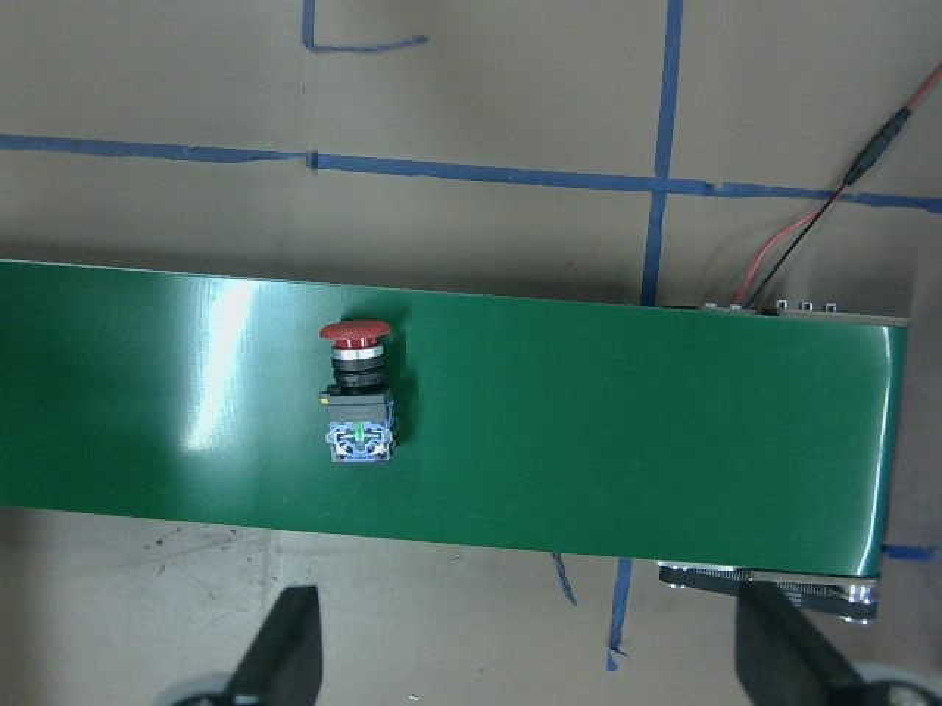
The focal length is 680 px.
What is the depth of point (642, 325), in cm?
39.5
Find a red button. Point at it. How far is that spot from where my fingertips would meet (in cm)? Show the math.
Where the fingertips would meet: pixel (524, 599), depth ~ 16.0 cm
Red button: pixel (348, 334), depth ~ 37.9 cm
Ahead = object depth - fingertip depth = 37.9 - 16.0 = 21.9 cm
Right of the fingertips ~ -8.1 cm
Down from the fingertips ~ -6.8 cm
Total distance = sqrt(ahead**2 + right**2 + down**2) = sqrt(21.9**2 + (-8.1)**2 + (-6.8)**2) = 24.3 cm
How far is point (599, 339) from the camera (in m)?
0.397
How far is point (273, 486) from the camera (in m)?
0.407
